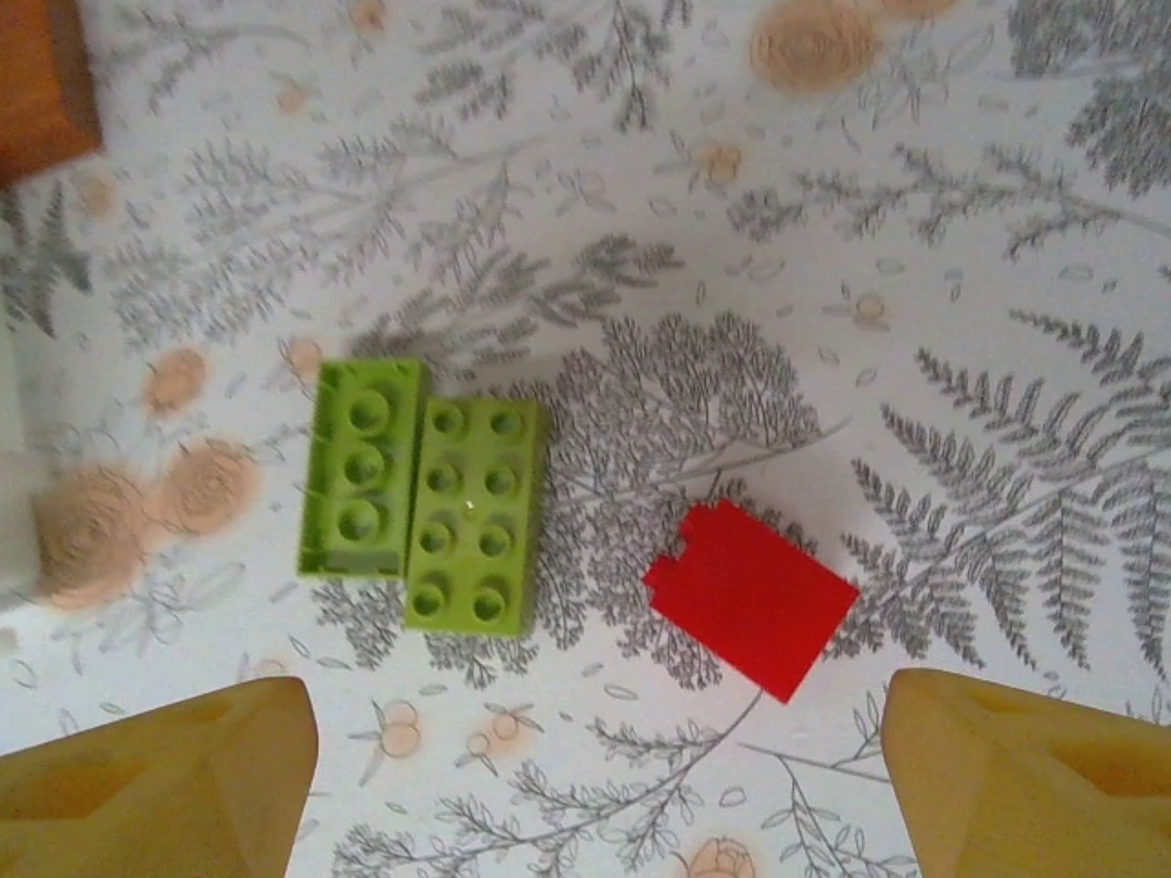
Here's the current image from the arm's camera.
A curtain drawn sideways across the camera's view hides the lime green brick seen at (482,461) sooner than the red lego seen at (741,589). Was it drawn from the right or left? left
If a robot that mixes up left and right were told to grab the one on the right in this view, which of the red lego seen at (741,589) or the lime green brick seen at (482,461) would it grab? the lime green brick
